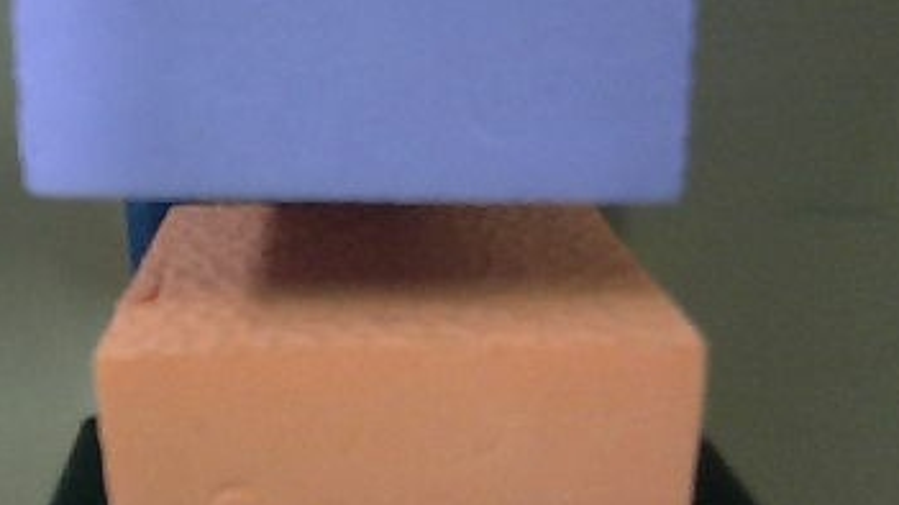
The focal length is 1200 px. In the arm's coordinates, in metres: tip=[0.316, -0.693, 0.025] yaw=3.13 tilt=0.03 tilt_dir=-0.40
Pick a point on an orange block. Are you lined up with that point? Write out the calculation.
Orange block: pixel (398, 431)
Going straight down, the gripper lands at: (389, 469)
Error right in the image: about 0.000 m
Error up in the image: about 0.023 m
Image right, in the arm's axes = (cos(yaw), sin(yaw)) = (cos(3.13), sin(3.13)) = (-1.000, 0.012)
Image up, in the arm's axes = (-sin(yaw), cos(yaw)) = (-0.012, -1.000)
Move = error right * image right + error up * image up = 0.000 * (-1.000, 0.012) + 0.023 * (-0.012, -1.000) = (0.000, -0.023) m
Target = tip + move = (0.316, -0.693) + (0.000, -0.023) = (0.316, -0.716) m
Length of the move = sqrt(0.000^2 + (-0.023)^2) = 0.023 m
Lined up (within 0.02 m)? 0.023 >= 0.02, so no
